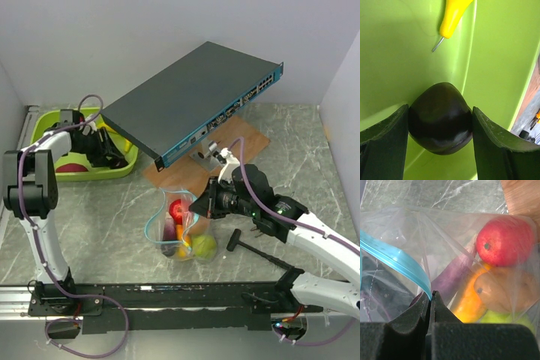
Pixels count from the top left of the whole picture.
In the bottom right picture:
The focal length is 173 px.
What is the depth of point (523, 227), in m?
0.233
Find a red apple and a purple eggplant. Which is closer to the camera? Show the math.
Red apple: at (504, 240), depth ≈ 22.4 cm
Purple eggplant: at (453, 278), depth ≈ 27.0 cm
Compare the depths: 22.4 < 27.0
Closer: red apple
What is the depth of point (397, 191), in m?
0.481
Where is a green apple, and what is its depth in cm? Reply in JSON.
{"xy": [501, 318], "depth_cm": 23.3}
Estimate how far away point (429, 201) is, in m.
0.405
